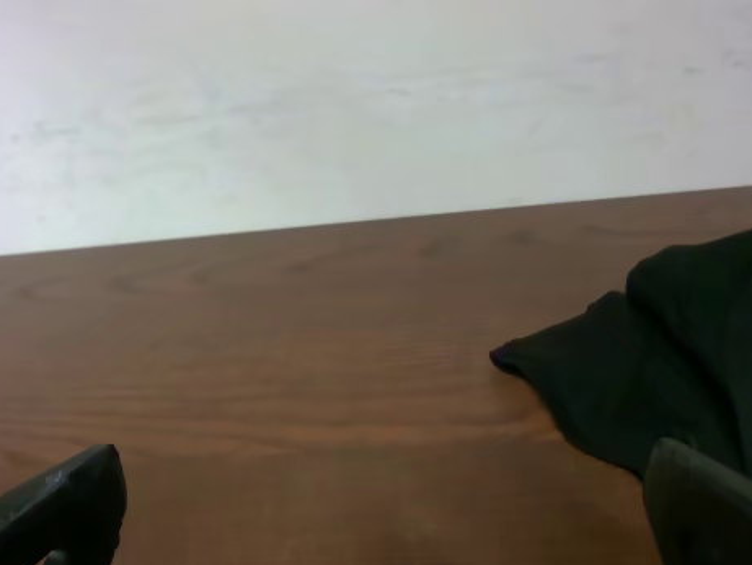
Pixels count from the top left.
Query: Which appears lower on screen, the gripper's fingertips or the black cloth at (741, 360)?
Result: The gripper's fingertips.
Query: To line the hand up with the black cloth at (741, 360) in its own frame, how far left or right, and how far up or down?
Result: 20.7 cm right / 9.0 cm down.
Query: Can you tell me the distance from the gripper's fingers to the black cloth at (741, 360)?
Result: 29.5 cm.
